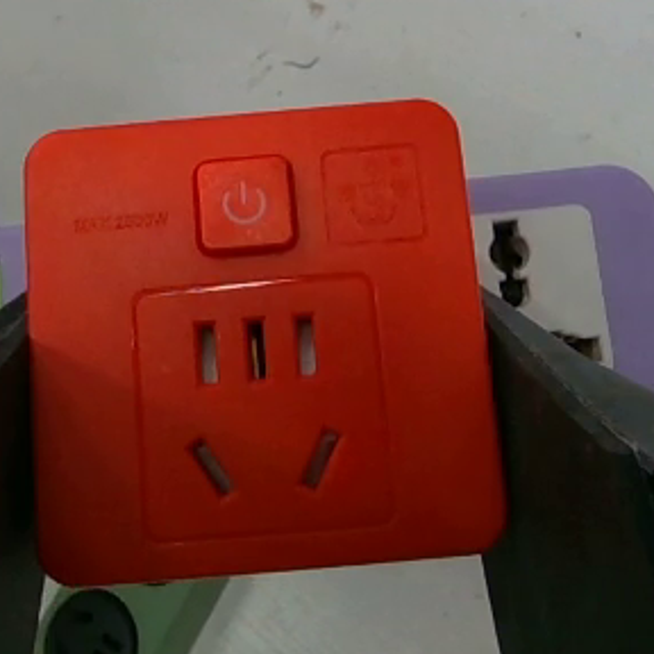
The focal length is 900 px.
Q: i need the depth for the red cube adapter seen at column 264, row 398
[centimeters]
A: about 11.2 cm
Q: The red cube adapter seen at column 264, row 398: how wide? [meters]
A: about 0.058 m
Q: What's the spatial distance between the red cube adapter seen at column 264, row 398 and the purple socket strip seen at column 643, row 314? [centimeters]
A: about 9.1 cm
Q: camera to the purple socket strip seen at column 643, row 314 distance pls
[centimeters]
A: about 16.9 cm
